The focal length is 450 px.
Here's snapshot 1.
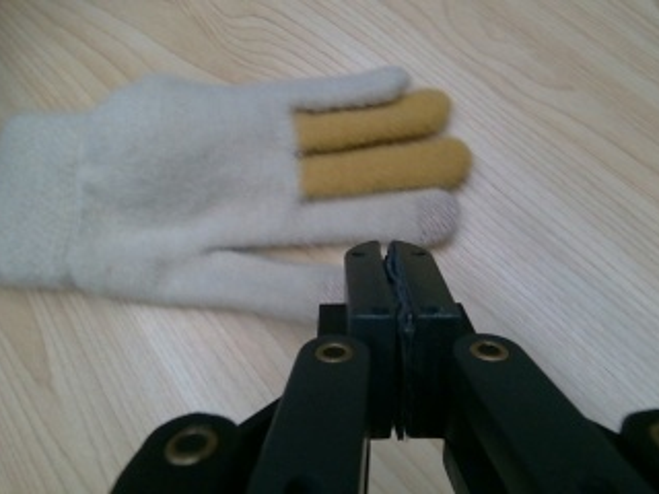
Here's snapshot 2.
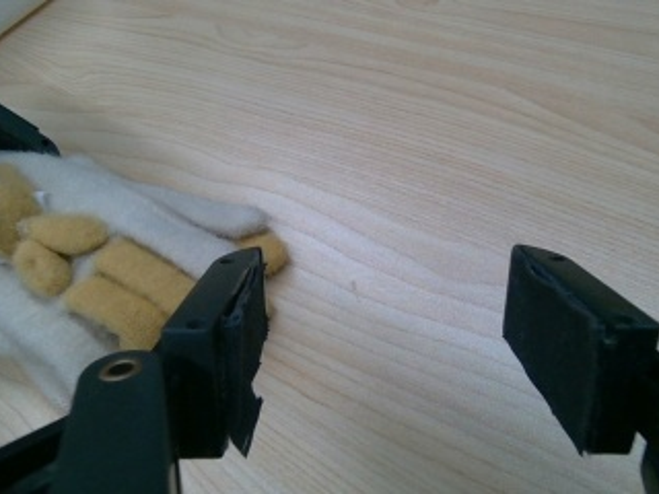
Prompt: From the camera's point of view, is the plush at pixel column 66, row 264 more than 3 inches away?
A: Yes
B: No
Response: A

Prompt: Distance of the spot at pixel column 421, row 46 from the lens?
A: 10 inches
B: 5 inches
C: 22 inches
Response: A

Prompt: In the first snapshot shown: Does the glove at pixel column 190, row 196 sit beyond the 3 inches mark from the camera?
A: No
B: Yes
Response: B

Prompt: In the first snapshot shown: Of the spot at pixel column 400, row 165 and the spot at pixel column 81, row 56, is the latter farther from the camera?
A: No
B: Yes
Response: B

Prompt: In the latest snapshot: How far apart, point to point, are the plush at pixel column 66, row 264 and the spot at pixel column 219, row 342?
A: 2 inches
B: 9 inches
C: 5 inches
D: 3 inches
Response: C

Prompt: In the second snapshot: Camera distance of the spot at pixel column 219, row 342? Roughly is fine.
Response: 3 inches

